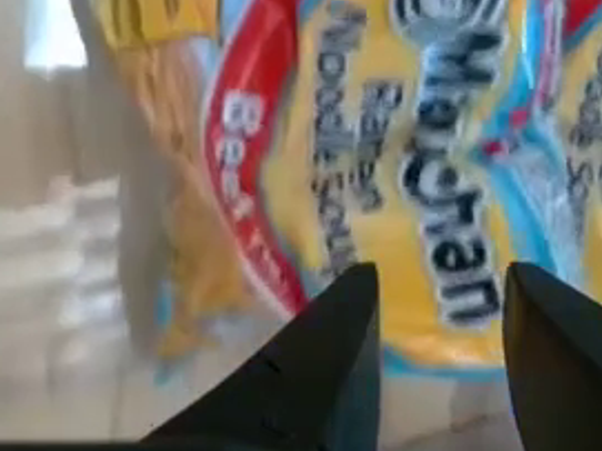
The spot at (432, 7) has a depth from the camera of 135 mm.
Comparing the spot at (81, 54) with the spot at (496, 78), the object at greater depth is the spot at (81, 54).
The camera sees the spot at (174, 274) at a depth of 204 mm.
